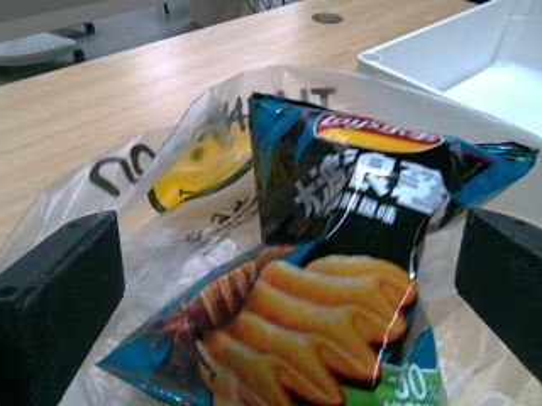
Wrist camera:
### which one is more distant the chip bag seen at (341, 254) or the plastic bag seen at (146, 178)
The plastic bag

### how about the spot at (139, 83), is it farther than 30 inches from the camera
No

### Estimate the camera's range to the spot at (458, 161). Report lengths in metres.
Around 0.168 metres

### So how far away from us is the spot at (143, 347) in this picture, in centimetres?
Around 15.6 centimetres

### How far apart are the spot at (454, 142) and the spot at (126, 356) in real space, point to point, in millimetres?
Around 175 millimetres

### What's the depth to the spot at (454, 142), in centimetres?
Around 17.1 centimetres

